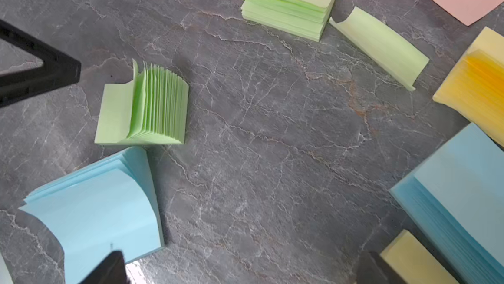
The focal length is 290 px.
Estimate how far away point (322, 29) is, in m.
0.27
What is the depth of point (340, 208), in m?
0.22
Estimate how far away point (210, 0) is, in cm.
31.0
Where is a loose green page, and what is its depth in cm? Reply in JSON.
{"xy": [379, 46], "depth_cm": 26.1}
